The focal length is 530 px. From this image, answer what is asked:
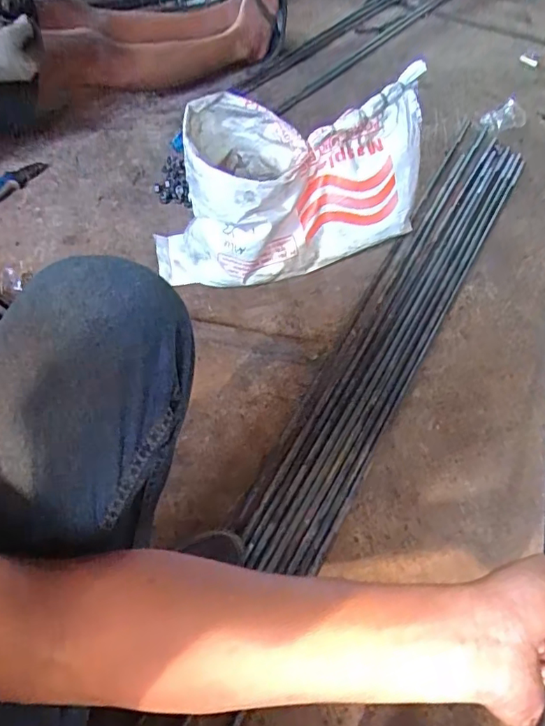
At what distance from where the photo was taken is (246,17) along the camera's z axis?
1.285 meters

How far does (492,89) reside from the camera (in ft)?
4.423

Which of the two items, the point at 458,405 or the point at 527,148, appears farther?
the point at 527,148

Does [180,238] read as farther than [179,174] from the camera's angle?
No

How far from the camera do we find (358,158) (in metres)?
0.894

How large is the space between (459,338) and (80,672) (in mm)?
763

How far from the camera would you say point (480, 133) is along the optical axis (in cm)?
121.0

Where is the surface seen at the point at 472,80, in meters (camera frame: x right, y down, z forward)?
(0.517, -0.730, 1.363)

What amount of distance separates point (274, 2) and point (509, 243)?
0.802 m

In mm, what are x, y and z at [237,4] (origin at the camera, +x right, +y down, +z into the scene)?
(-91, -929, 1366)

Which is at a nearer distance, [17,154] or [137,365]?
[137,365]

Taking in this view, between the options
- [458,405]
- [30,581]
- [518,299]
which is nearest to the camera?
[30,581]

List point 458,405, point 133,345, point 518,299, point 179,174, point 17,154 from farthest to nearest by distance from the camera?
point 17,154 → point 179,174 → point 518,299 → point 458,405 → point 133,345

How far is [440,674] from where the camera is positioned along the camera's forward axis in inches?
10.90

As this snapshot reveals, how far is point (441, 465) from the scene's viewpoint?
0.771m

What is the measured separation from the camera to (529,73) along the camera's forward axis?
1.380 m

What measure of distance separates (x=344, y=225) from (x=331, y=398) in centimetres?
32.0

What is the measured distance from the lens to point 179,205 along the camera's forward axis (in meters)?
1.045

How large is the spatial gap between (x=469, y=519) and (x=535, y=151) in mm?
872

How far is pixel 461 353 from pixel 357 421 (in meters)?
0.227

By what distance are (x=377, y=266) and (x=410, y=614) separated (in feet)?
2.517

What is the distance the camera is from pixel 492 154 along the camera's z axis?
1.167m

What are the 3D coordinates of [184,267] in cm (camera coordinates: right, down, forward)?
(-16.5, -18.0, 99.0)
